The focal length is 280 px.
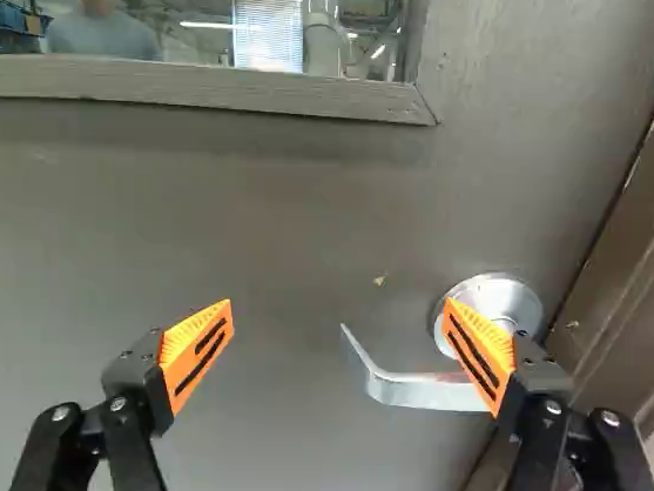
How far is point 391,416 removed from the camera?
0.282 metres

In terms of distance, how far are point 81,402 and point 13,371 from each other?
0.207 feet

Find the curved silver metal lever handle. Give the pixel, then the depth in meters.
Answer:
[426, 391], 0.172 meters

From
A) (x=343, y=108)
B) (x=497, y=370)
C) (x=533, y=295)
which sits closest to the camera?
(x=497, y=370)

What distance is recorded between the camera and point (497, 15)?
146mm

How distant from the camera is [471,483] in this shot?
32.7 cm

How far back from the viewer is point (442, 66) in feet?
0.512

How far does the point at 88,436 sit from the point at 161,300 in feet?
0.420

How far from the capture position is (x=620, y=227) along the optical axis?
18.0 cm

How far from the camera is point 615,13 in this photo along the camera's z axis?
0.472 feet

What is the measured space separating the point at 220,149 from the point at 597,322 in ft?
0.939

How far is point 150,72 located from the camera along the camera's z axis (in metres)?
0.152

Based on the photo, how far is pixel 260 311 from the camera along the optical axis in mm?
226

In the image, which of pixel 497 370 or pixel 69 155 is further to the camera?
pixel 69 155

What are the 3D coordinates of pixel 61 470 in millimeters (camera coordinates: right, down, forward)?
(-85, 72, 87)

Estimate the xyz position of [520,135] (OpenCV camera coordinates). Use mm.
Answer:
(121, -69, 172)

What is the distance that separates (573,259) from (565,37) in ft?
0.488

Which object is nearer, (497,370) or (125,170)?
(497,370)
